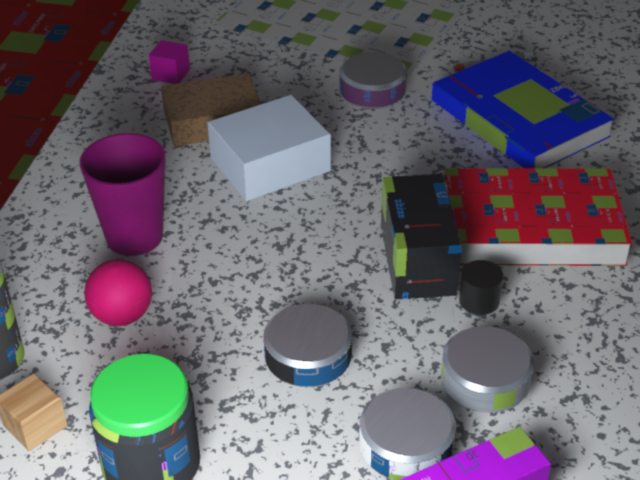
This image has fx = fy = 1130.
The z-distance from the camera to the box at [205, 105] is 1.37 metres.
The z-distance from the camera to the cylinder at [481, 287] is 1.13 metres.
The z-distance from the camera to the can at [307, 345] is 1.07 metres.
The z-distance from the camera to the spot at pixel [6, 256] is 1.22 metres.
